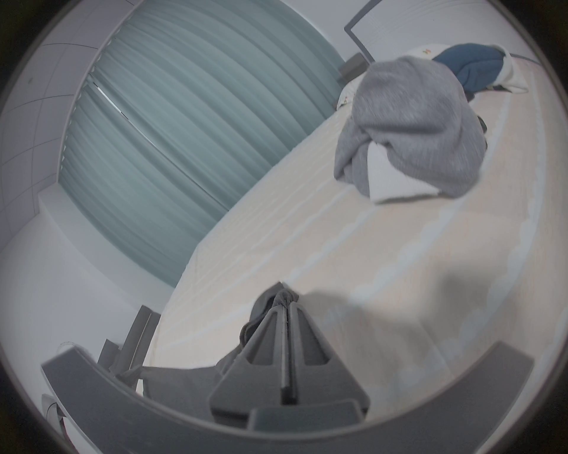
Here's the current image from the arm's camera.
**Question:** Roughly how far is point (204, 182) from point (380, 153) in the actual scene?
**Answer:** I get 1.392 meters.

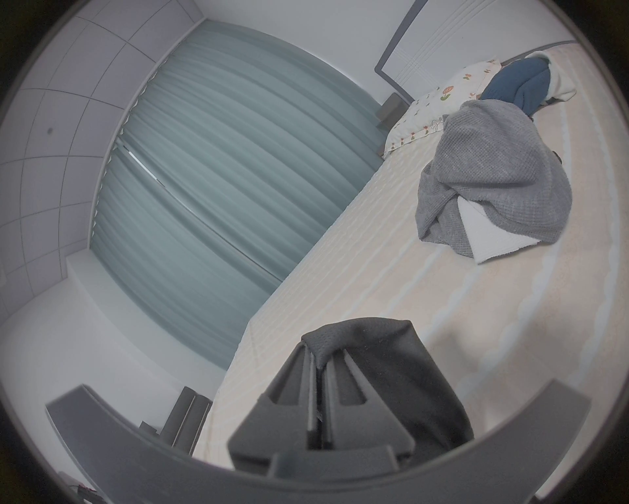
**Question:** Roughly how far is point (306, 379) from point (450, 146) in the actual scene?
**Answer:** I get 0.262 meters.

